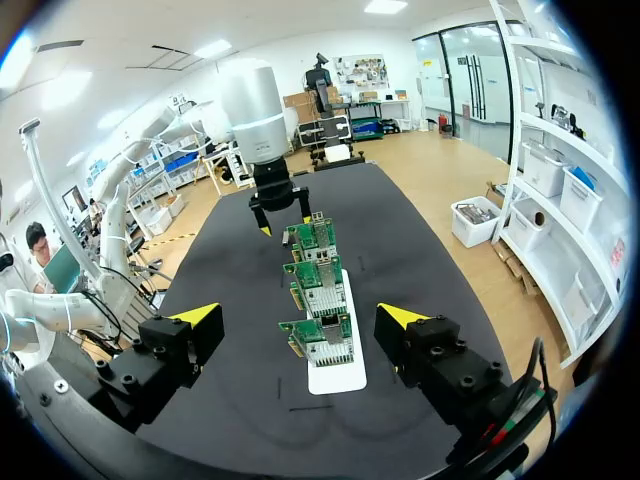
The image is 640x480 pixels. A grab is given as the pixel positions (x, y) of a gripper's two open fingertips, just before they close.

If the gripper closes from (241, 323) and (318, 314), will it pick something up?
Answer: No

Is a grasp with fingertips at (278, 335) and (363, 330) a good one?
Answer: Yes

